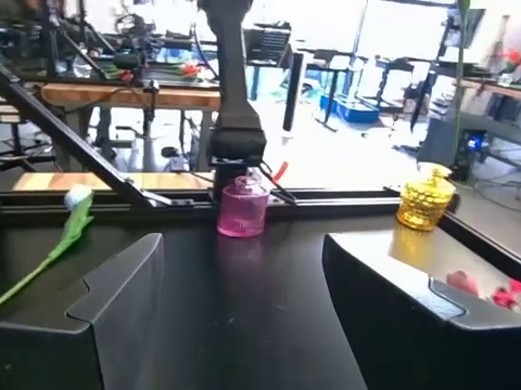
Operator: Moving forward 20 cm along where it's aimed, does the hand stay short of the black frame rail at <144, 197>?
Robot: Yes
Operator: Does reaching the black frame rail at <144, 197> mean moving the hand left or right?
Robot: Left
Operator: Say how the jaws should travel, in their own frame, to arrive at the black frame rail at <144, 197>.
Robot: Left: 12.0 cm, down: 13.6 cm, forward: 39.1 cm
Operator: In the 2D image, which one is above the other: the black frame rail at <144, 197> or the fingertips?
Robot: The black frame rail at <144, 197>
